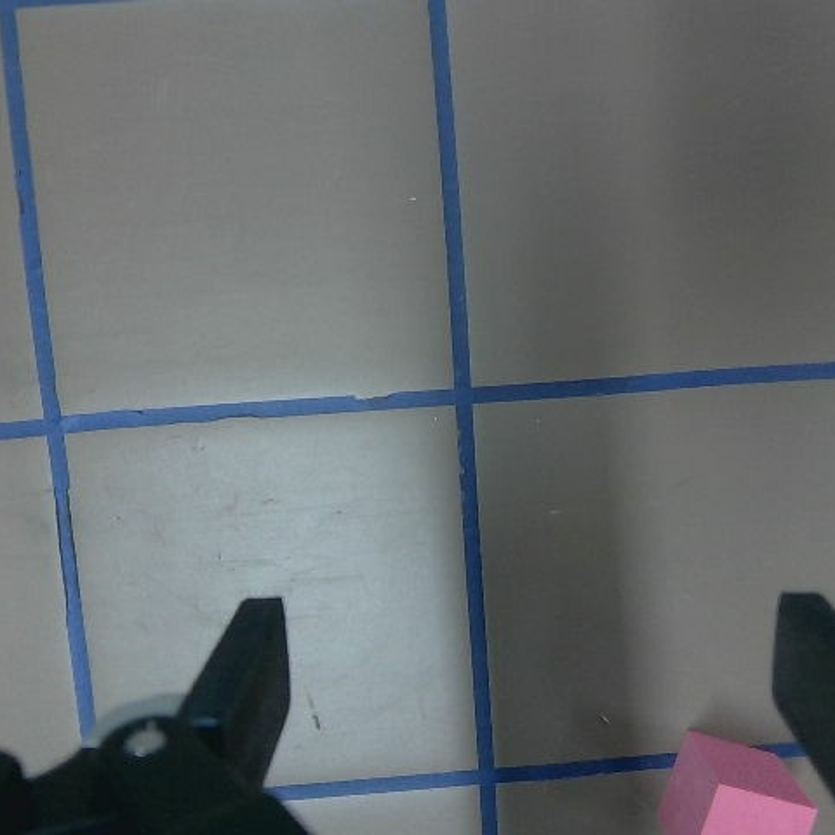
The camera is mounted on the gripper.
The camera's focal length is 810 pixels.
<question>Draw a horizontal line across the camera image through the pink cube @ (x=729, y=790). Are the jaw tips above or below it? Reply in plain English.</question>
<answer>In the camera image, the jaw tips are above the pink cube @ (x=729, y=790).</answer>
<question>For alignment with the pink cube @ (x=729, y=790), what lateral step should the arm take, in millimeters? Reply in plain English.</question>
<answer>In the left-right direction, the pink cube @ (x=729, y=790) is displaced from the claw by 124 mm to the right.</answer>
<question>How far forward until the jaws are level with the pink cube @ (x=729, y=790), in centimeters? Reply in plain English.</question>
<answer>Projected onto the approach axis, the distance from the fingertips to the pink cube @ (x=729, y=790) comes to 24.7 cm.</answer>
